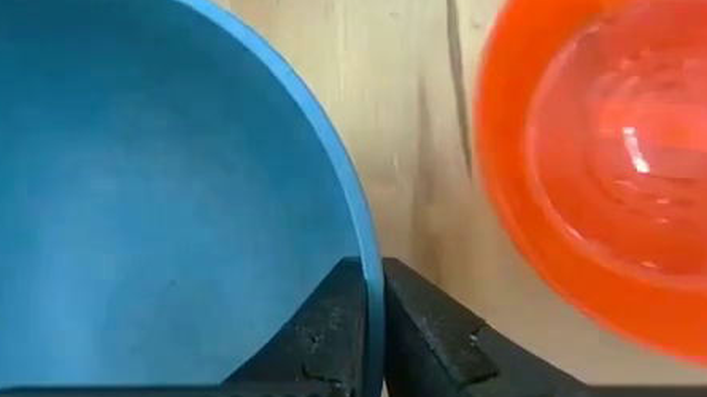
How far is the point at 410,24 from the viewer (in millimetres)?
186

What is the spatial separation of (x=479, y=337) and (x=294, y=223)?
0.07 m

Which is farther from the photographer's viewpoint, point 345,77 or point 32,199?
point 345,77

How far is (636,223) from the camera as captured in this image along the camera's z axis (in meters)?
0.16

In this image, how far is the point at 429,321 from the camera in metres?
0.08

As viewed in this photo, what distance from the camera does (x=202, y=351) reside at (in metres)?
0.14

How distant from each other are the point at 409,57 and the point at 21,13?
0.12m

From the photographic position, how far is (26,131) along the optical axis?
0.435 ft

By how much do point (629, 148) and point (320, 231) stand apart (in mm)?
106

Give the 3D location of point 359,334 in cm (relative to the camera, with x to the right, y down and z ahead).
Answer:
(0.1, 1.9, 7.3)

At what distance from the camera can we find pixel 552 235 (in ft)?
0.52

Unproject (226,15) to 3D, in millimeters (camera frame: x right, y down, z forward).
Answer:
(-25, -35, 97)

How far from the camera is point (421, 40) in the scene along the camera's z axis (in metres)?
0.18

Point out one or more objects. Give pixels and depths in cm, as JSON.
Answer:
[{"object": "blue bowl", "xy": [64, 200], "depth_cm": 14.0}]

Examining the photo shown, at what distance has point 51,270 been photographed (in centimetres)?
14.0

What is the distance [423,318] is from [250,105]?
2.65 inches

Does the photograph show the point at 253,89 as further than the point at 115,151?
No

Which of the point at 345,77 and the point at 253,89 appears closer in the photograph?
the point at 253,89
